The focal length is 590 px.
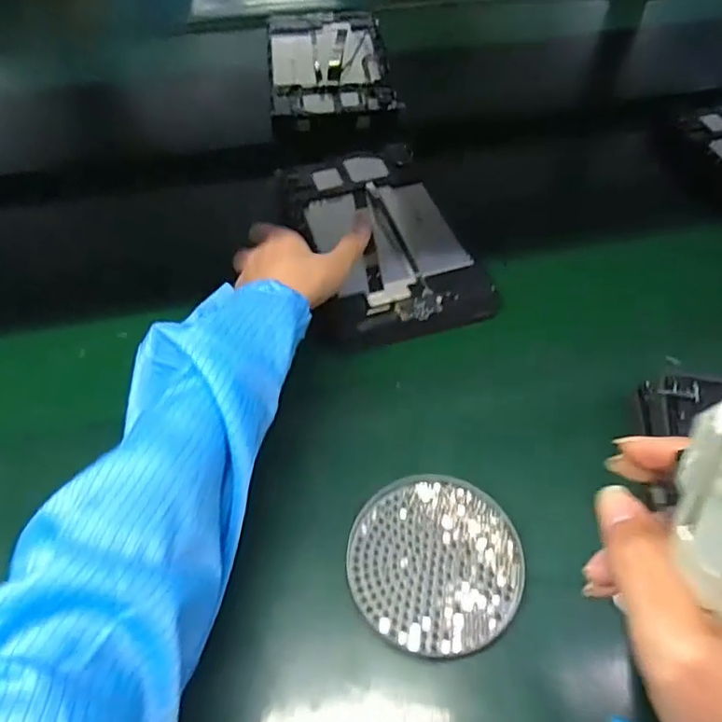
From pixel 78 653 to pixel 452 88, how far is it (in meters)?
0.708

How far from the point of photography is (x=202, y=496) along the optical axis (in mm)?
302

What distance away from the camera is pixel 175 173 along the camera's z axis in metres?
0.819

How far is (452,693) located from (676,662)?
1.021ft

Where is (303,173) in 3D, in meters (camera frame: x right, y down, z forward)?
(-0.061, -0.198, 0.624)

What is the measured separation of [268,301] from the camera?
1.229ft

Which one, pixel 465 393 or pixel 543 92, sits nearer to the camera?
pixel 465 393

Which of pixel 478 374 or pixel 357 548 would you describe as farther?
pixel 478 374

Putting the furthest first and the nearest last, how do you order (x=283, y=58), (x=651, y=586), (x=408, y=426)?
1. (x=283, y=58)
2. (x=408, y=426)
3. (x=651, y=586)

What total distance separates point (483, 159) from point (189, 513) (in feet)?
1.824

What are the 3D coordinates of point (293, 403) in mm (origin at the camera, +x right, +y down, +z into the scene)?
(-58, 36, 502)

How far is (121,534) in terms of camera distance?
26.5 cm

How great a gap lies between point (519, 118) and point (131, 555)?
0.637 metres

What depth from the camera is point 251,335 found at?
35.7 centimetres

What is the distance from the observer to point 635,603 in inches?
7.50

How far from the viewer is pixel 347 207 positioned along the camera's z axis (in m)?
0.598

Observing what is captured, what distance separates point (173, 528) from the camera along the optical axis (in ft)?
0.918

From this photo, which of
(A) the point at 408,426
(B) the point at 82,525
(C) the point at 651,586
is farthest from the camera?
(A) the point at 408,426

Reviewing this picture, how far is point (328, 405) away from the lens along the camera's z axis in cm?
51.0

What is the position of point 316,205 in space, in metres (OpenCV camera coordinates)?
(-0.045, -0.159, 0.601)

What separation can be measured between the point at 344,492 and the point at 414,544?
0.109m

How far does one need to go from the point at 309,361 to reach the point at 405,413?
9.6cm

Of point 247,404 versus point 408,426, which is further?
point 408,426
